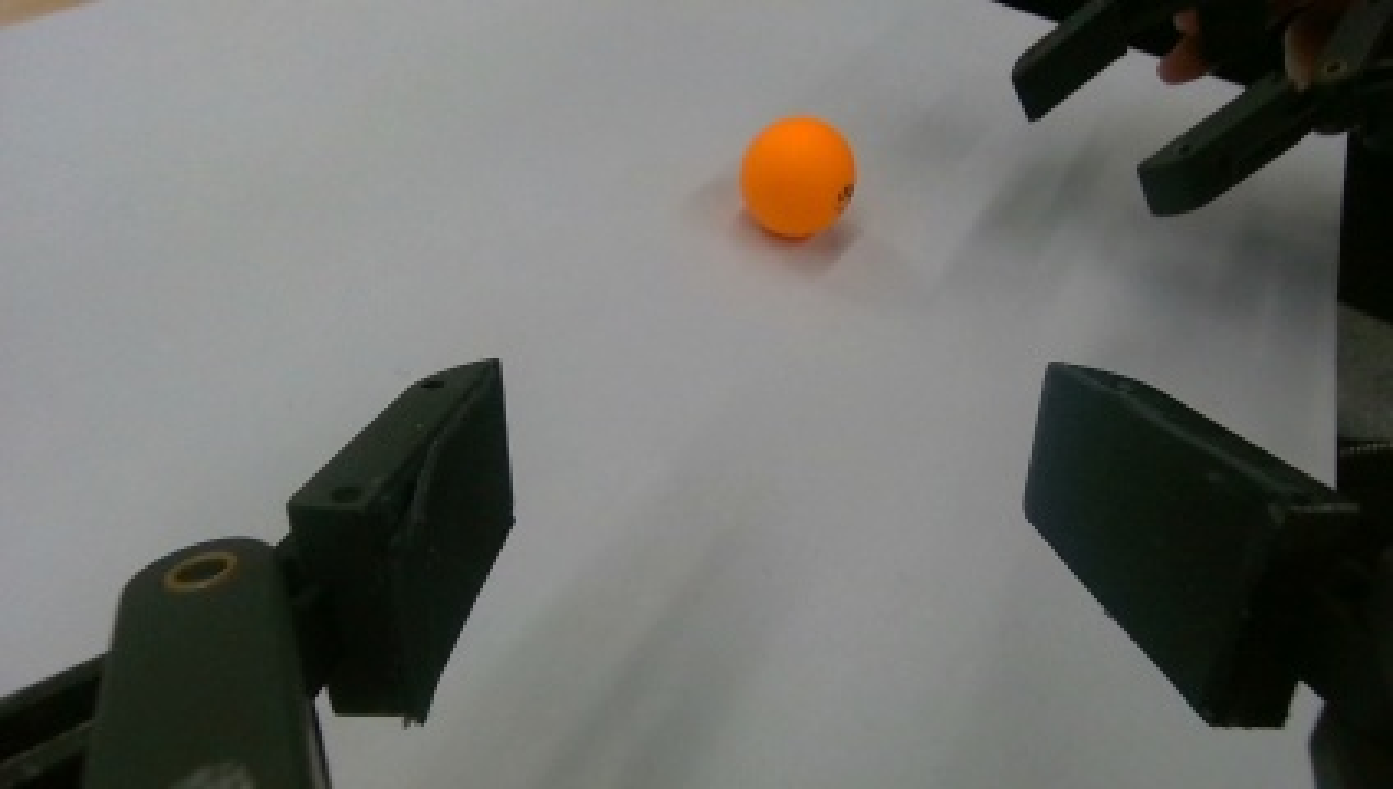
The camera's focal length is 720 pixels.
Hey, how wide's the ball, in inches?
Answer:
1.5
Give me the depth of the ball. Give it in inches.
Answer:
9.2
